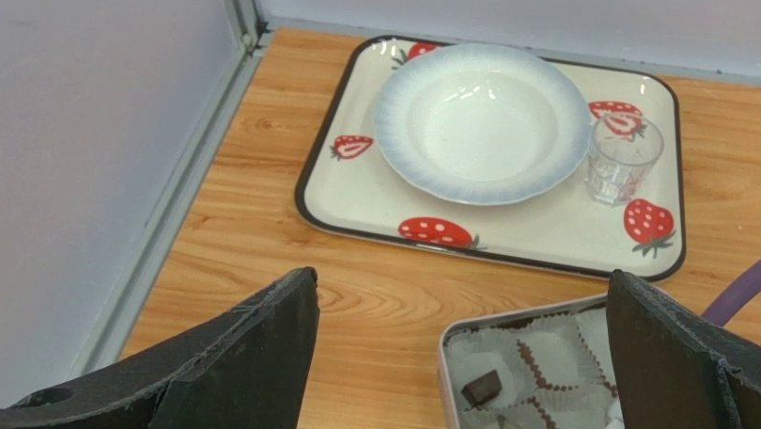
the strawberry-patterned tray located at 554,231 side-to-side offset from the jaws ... 3 inches to the right
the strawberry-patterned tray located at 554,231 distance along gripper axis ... 10 inches
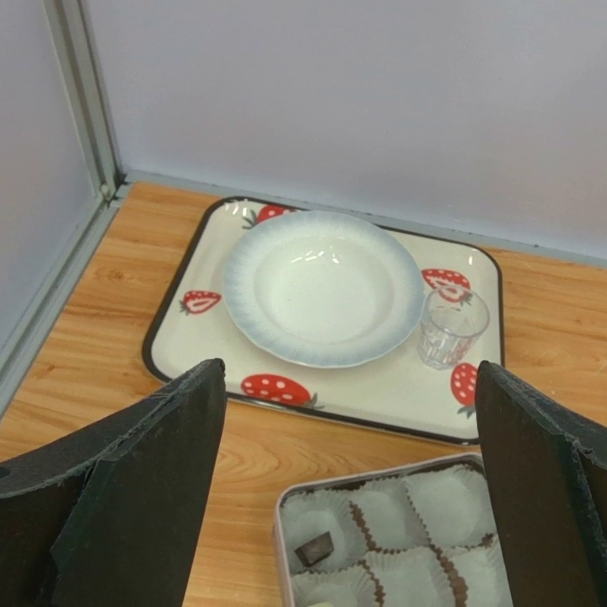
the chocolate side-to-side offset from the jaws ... 1 inch to the left
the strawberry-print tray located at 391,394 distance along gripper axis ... 8 inches
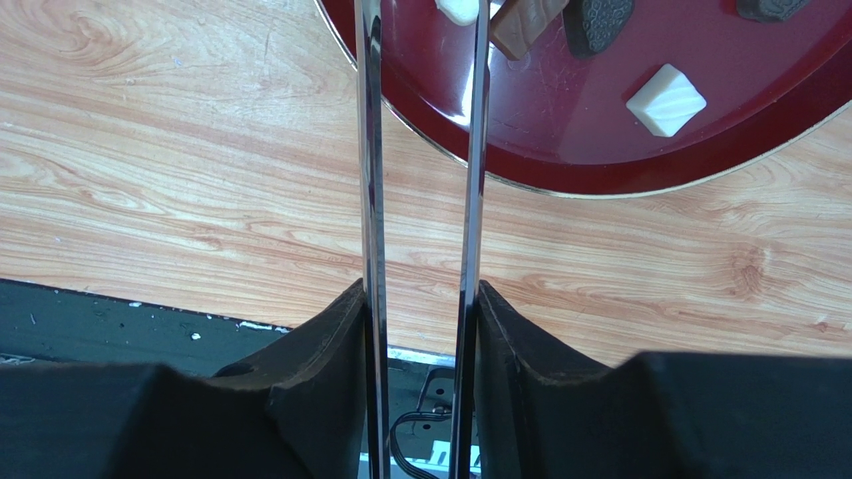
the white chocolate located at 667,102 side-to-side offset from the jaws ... 5 inches to the right
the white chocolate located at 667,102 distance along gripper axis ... 4 inches
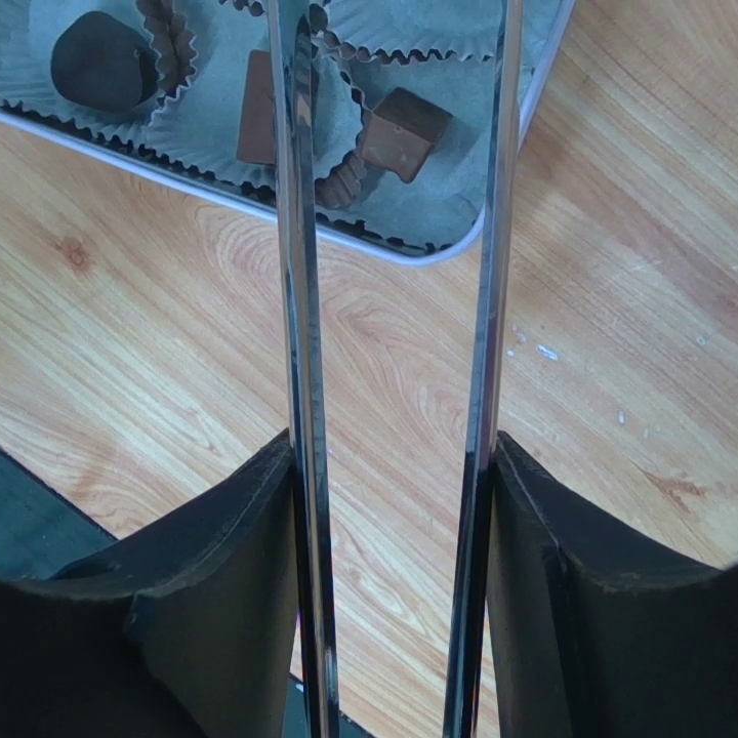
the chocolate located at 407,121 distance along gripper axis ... 4 inches
